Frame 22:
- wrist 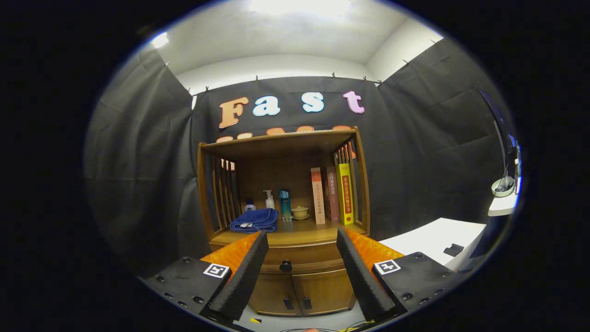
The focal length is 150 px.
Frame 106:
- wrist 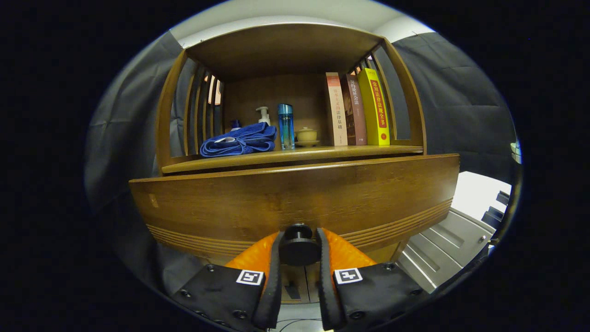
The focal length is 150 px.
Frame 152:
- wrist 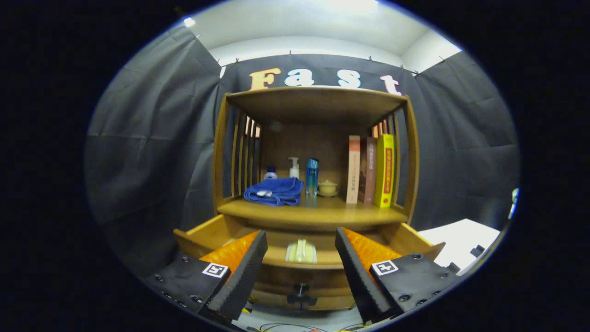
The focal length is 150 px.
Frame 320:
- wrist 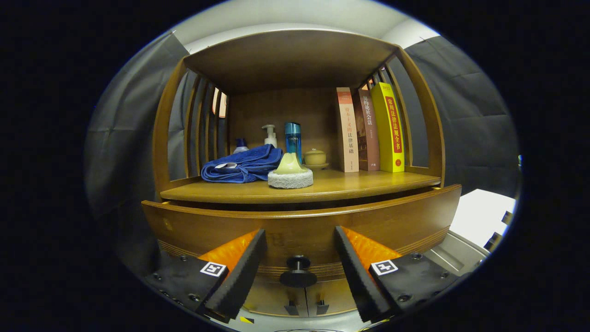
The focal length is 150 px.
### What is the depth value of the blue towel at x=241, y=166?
Approximately 29.9 cm.

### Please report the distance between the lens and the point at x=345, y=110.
That's 36.6 cm.

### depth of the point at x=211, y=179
32.0 cm.

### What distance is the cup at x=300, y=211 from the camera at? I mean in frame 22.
It's about 71.5 cm away.

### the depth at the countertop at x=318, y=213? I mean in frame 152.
Its depth is about 41.3 cm.

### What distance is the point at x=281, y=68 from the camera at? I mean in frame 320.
I'd estimate 37.6 cm.

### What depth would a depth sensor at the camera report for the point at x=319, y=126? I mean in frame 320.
Close to 54.7 cm.

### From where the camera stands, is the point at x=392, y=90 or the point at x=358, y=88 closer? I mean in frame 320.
That would be the point at x=392, y=90.

